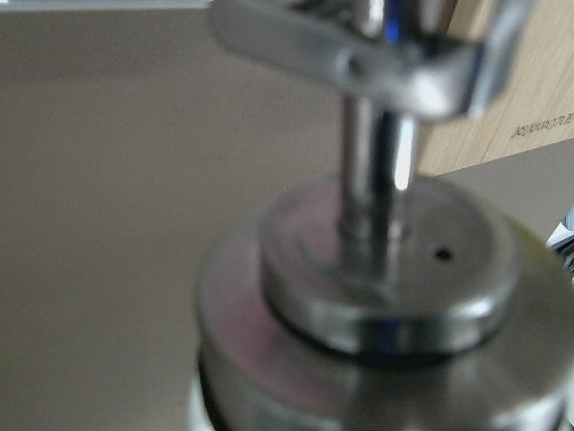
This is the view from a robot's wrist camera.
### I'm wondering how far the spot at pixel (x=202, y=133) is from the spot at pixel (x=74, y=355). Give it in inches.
Around 6.6 inches, point to point.

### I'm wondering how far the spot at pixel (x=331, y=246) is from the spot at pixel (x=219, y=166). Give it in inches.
Around 6.4 inches, point to point.

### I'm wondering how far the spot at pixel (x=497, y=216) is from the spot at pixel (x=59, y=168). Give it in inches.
Around 7.3 inches, point to point.

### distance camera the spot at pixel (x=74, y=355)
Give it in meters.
The spot at pixel (x=74, y=355) sits about 0.327 meters away.

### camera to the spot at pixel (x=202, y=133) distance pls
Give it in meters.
It's 0.261 meters away.

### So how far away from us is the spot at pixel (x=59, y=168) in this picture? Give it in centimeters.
Its depth is about 23.6 centimeters.

